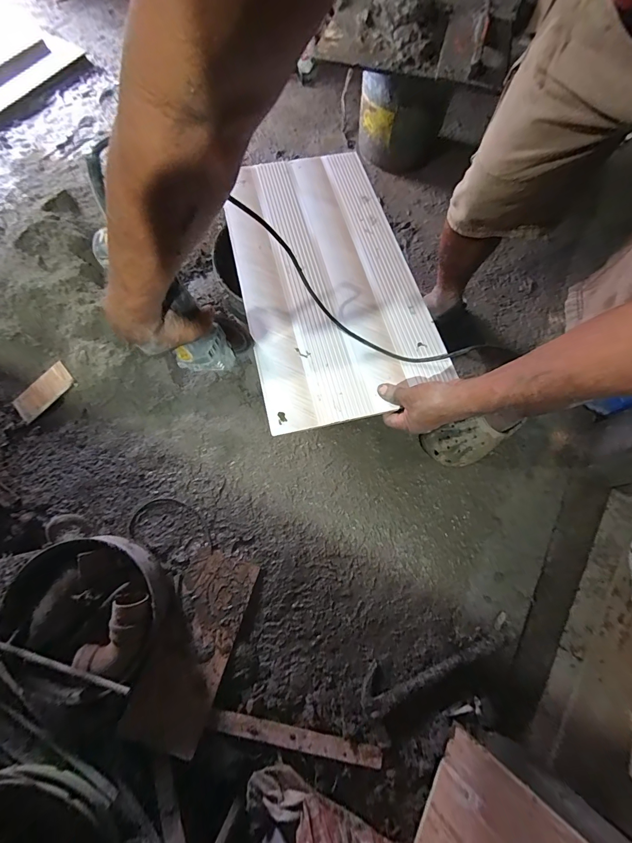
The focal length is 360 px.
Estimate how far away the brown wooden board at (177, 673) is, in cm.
72.6
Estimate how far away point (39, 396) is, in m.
0.890
